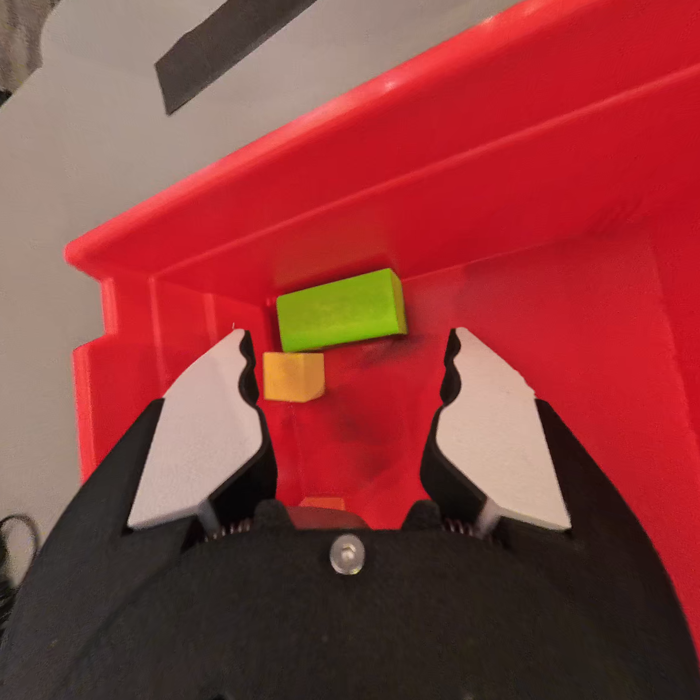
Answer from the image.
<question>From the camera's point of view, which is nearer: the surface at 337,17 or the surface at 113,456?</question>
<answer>the surface at 113,456</answer>
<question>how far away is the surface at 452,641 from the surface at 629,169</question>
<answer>roughly 12.9 centimeters</answer>
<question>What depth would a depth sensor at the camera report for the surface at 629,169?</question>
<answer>roughly 9.0 centimeters</answer>
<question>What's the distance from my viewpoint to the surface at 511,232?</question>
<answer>roughly 12.1 centimeters</answer>
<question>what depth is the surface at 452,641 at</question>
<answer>roughly 4.0 centimeters</answer>
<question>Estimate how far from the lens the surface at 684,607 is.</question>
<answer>roughly 11.8 centimeters</answer>
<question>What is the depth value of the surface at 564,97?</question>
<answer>roughly 6.6 centimeters</answer>
